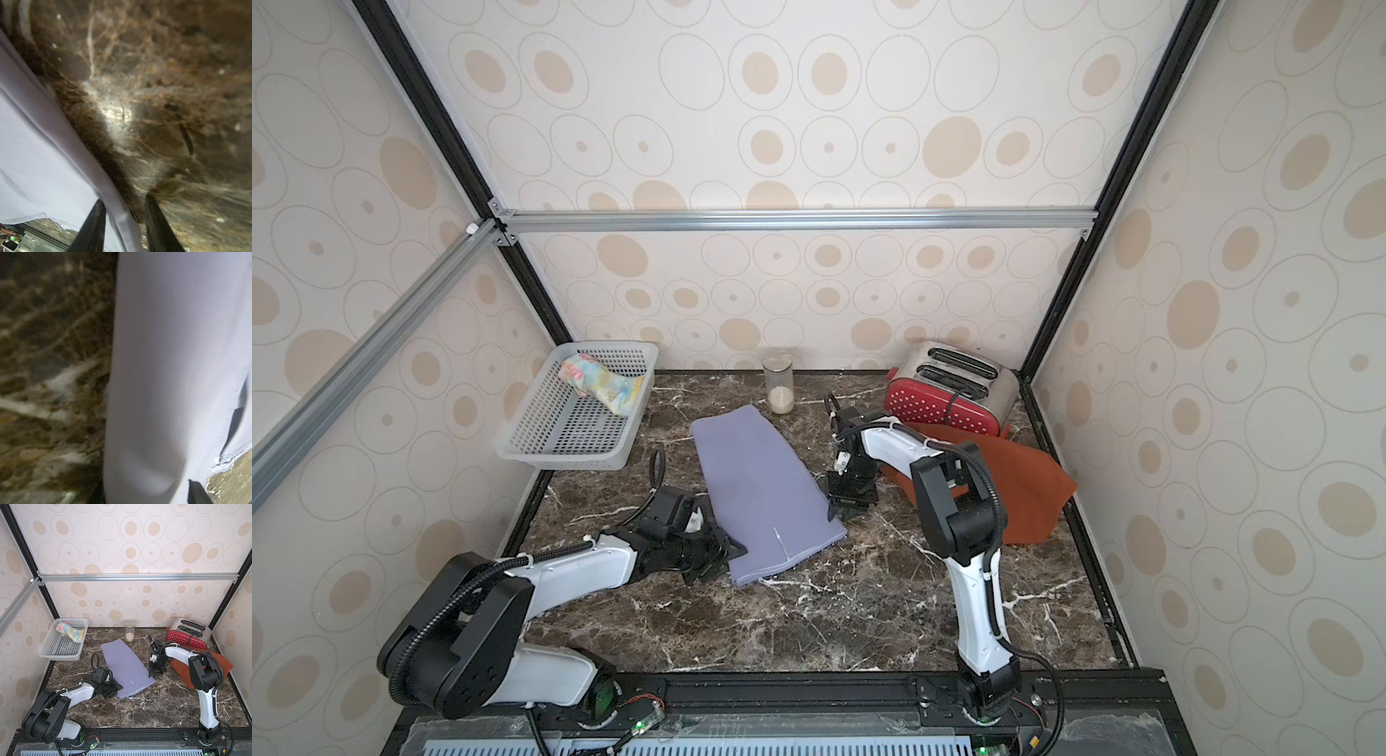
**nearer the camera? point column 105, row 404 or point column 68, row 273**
point column 68, row 273

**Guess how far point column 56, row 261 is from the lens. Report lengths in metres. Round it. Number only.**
0.05

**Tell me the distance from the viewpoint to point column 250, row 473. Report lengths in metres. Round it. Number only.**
0.34

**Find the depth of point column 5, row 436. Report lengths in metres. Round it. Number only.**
0.06

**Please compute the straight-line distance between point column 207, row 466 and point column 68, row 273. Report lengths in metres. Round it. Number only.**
0.15

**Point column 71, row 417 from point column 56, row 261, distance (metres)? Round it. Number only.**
0.04

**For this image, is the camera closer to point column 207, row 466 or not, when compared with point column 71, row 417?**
No.

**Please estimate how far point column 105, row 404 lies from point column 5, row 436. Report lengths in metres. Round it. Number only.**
0.03

